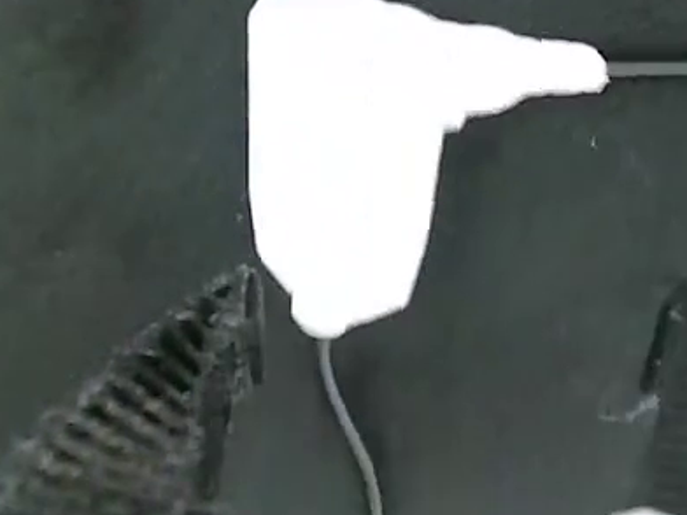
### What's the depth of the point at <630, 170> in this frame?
approximately 164 mm

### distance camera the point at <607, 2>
approximately 147 mm

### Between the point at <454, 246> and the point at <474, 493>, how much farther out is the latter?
approximately 31 mm

